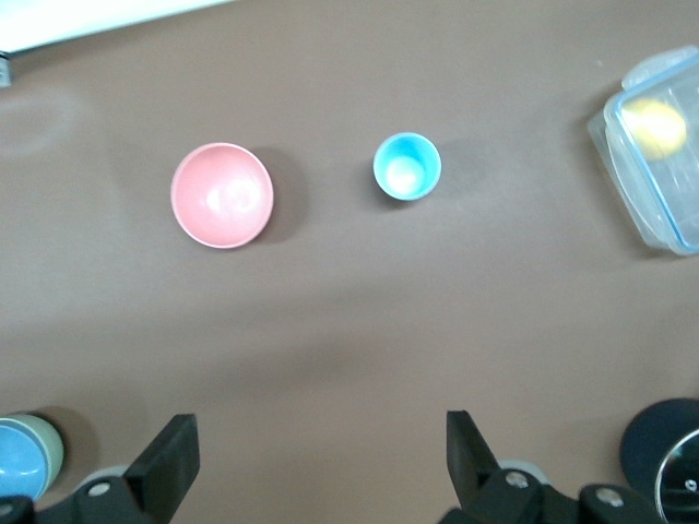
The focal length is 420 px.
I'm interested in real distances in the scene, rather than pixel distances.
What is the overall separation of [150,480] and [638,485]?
0.628 metres

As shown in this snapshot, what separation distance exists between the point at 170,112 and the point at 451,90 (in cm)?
39.3

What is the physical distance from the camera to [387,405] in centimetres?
59.6

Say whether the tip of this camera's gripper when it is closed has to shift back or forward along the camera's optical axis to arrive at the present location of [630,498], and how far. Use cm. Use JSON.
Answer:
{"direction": "back", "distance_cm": 7.0}

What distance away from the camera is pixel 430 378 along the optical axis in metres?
0.587

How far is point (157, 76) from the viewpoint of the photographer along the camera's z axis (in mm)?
598

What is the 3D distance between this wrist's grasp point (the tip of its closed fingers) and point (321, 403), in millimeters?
465

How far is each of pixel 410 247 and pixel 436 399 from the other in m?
0.215

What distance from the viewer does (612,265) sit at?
554 mm

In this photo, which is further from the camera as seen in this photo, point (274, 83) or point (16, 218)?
point (16, 218)

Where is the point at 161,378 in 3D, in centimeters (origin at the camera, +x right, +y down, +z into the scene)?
(-28.6, 17.1, 62.9)

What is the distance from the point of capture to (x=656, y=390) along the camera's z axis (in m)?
0.559

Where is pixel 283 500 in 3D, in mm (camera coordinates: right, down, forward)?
(-102, 351, 622)

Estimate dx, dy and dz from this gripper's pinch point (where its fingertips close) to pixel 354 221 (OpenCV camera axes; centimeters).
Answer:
(1.4, -11.9, 42.0)

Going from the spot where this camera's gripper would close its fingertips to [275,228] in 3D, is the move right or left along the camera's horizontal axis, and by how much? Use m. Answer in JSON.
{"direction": "left", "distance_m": 0.097}

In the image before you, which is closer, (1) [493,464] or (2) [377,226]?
(1) [493,464]

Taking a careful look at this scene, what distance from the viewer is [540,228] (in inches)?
22.03

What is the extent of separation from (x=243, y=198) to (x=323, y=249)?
5.23 inches

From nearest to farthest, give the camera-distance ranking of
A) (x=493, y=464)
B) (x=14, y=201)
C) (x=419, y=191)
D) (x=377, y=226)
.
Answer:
(x=493, y=464), (x=419, y=191), (x=377, y=226), (x=14, y=201)

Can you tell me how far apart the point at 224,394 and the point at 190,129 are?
1.270ft

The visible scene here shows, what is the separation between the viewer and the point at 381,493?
60.6 centimetres

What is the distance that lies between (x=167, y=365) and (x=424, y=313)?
0.385 metres

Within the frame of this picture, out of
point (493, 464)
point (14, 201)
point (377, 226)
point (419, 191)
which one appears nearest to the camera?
point (493, 464)

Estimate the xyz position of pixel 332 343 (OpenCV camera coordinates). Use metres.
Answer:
(-0.028, 0.113, 0.598)

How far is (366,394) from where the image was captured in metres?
0.598

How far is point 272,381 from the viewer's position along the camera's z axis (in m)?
0.611
